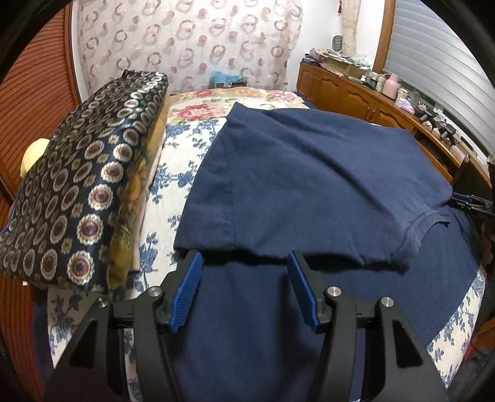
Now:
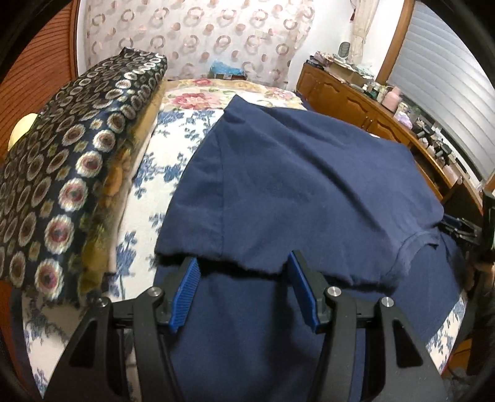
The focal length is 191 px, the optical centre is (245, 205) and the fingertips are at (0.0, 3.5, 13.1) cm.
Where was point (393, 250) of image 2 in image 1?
[401, 231]
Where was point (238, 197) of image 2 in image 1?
[246, 194]
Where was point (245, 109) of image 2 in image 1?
[246, 114]
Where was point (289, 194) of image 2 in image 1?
[294, 187]
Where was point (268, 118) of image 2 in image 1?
[268, 120]
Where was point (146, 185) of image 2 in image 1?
[162, 192]
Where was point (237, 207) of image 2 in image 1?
[246, 202]
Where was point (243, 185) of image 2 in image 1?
[250, 182]
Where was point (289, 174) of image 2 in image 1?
[292, 169]
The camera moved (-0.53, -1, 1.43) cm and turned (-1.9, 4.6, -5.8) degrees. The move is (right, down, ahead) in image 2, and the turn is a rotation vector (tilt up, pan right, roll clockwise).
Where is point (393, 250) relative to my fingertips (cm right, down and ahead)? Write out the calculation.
Same point in image 1: (401, 231)
Lens distortion: large, but it has little effect on this depth
Corrected for the turn = (401, 231) rotated by (1.9, -4.6, 5.8) degrees = (373, 237)
Shift in x = 373 - 393 = -20 px
Pixels from centre = 373 - 245 = 128 px
Depth = (focal length × move right - pixels from centre × move ahead) / shift = (191 × (-0.53) - 128 × 1.43) / (-20) = (-101.23 - 183.04) / (-20) = -284.27 / (-20) = 14.2 cm
Right of the camera ≈ 14.6 cm
Down from the camera ≈ 4.5 cm
Offset = (right, down, depth) - fingertips = (14.6, 4.5, 14.2) - (0.0, 3.5, 13.1) = (14.6, 1.0, 1.1) cm
Would closing now pinch that exact spot? no
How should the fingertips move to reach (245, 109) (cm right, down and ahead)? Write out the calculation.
Same point in image 1: (246, 114)
Lens distortion: small
Corrected for the turn = (246, 114) rotated by (1.9, -4.6, 5.8) degrees = (240, 106)
Shift in x = 240 - 245 = -5 px, too small to triangulate
Depth by eye ≈ 21.3 cm
Right of the camera ≈ -0.1 cm
Down from the camera ≈ -11.8 cm
Offset = (right, down, depth) - fingertips = (-0.1, -11.8, 21.3) - (0.0, 3.5, 13.1) = (-0.1, -15.3, 8.2) cm
Would closing now pinch that exact spot? no
